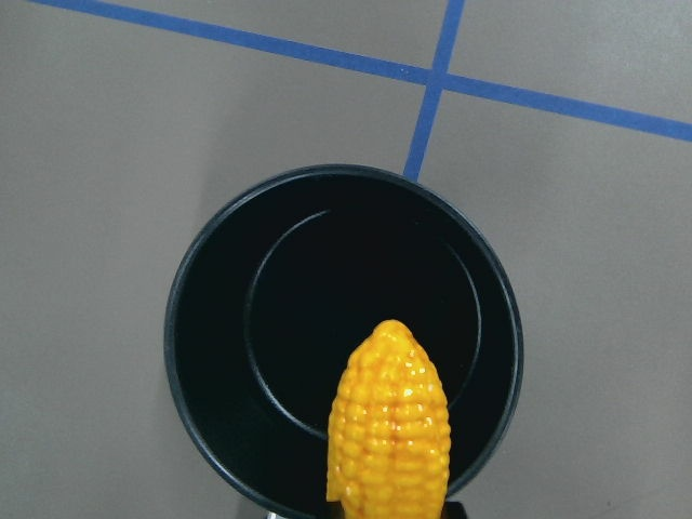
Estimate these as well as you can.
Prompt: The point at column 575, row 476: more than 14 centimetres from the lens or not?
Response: yep

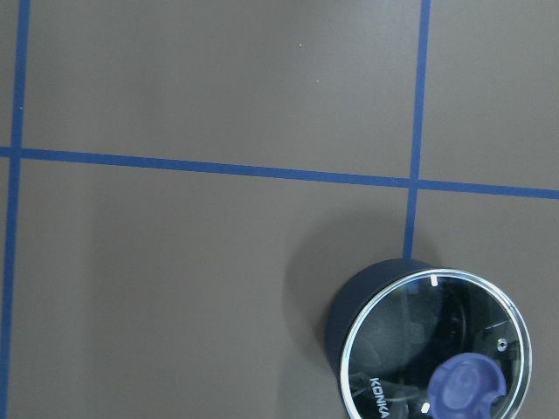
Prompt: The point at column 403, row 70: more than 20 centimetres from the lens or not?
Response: yep

